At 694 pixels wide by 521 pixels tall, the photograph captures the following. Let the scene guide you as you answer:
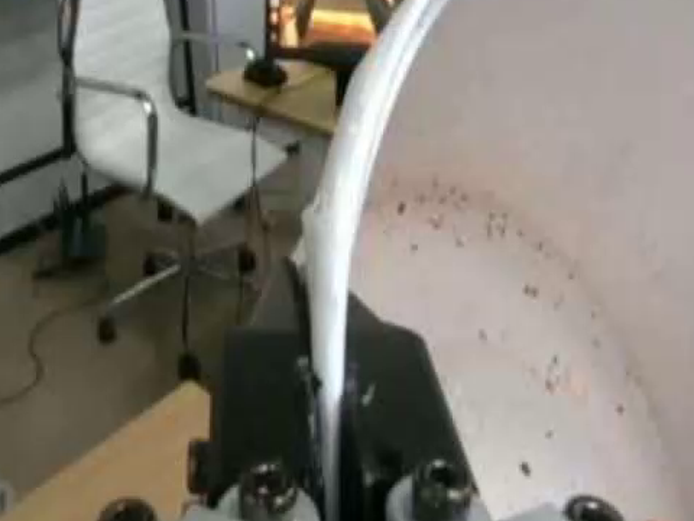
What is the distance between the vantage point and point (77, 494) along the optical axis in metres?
0.652

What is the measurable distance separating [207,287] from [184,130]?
49.9 centimetres

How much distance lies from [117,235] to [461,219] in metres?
3.095

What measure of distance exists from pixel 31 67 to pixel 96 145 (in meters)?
1.077

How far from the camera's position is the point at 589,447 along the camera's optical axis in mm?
237

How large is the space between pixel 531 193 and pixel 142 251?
2.936 metres

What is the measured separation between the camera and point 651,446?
9.78 inches

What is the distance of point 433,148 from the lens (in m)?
0.225

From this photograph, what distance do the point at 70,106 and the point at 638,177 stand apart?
2.259 metres

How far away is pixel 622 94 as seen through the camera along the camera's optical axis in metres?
0.228

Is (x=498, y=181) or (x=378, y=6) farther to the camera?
(x=378, y=6)

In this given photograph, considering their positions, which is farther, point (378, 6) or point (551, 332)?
point (378, 6)

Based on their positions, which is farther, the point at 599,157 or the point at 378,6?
the point at 378,6

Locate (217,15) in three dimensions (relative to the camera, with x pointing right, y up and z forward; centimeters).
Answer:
(-63.6, 89.8, 343.6)

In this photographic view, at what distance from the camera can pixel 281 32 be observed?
132.8cm

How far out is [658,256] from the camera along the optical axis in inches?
9.72

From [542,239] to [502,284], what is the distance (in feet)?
0.064

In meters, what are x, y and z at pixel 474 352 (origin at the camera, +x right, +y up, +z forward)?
(0.039, -0.022, 0.229)

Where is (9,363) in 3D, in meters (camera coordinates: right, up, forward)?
(-1.210, -0.275, 2.376)

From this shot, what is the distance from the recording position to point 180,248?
3.034 metres

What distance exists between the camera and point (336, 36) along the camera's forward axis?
4.257 feet
